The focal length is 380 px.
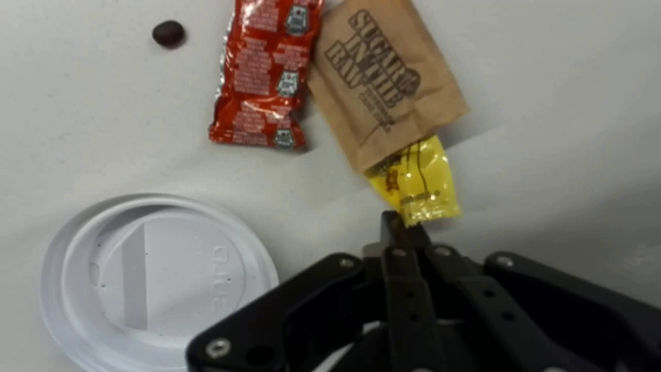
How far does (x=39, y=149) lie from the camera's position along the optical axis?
15.2cm

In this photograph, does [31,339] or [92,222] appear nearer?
[92,222]

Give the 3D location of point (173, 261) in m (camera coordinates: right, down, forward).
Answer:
(-0.071, 0.033, 0.168)

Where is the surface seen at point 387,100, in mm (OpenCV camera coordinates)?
(20, -33, 144)

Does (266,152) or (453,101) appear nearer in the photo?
(453,101)

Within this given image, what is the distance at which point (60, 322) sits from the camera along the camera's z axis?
6.20 inches

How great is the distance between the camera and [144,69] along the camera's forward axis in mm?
147

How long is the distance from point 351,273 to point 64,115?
5.06 inches

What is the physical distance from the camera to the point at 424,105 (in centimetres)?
14.1

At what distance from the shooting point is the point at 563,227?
190 mm

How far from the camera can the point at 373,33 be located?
0.14 metres

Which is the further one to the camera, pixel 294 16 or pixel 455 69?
pixel 455 69

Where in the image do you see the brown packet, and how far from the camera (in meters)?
(384, 83), 0.143 meters

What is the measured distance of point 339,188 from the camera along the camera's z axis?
0.559ft

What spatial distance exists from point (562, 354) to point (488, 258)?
4.9 centimetres

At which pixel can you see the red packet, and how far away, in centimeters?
[266, 77], 14.5 centimeters

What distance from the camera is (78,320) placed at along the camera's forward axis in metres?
0.16

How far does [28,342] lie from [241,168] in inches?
5.11

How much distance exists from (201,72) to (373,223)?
0.323ft
